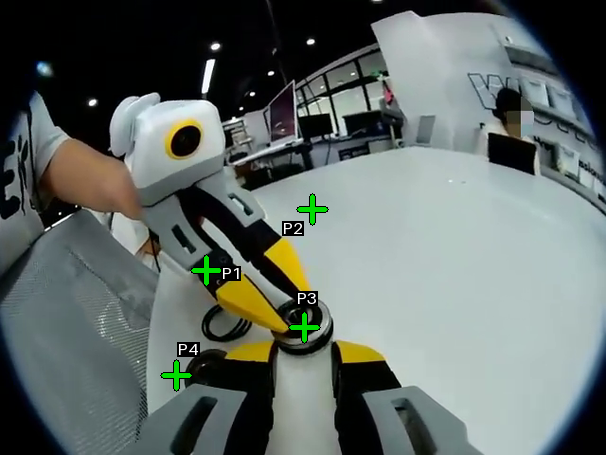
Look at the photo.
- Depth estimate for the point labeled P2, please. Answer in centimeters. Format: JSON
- {"estimate_cm": 35.0}
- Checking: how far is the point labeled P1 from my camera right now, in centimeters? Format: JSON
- {"estimate_cm": 11.1}
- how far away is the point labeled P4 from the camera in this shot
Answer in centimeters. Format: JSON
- {"estimate_cm": 11.0}
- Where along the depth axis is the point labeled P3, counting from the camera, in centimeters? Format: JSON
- {"estimate_cm": 11.9}
